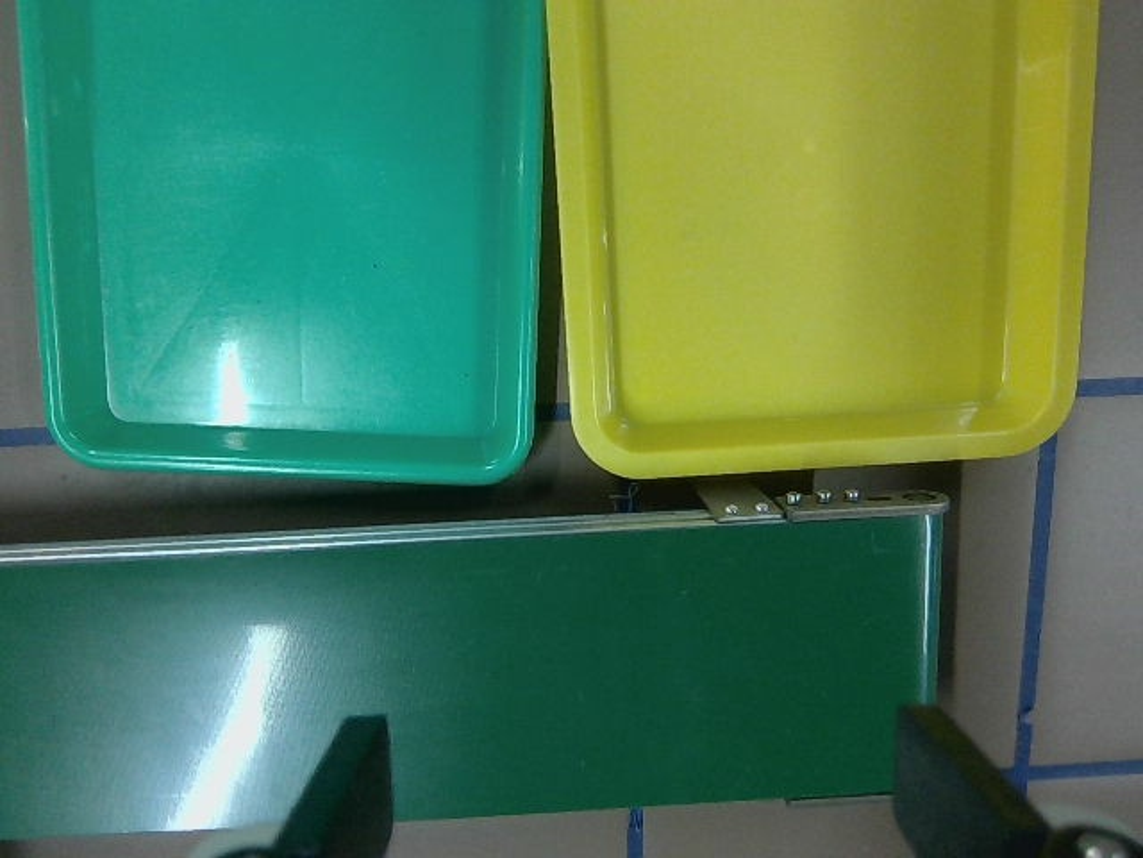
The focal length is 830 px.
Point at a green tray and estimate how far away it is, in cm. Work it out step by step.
Position in the image: (288, 192)
Edges: (36, 241), (536, 241)
Size in pixels = 536 - 36 = 500 px
Real size ≈ 24.8 cm
Depth = focal length · real size / size in pixels = 830 · 24.8 / 500 = 41.2 cm
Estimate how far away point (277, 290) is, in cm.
43.9
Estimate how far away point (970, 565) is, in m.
0.481
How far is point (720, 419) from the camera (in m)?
0.457
